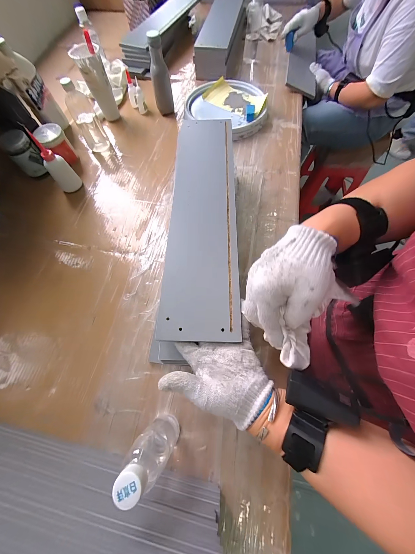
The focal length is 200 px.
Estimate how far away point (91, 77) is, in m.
0.654
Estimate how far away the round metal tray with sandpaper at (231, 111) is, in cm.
74.2
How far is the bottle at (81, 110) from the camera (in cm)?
63.6
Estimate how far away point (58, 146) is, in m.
0.606
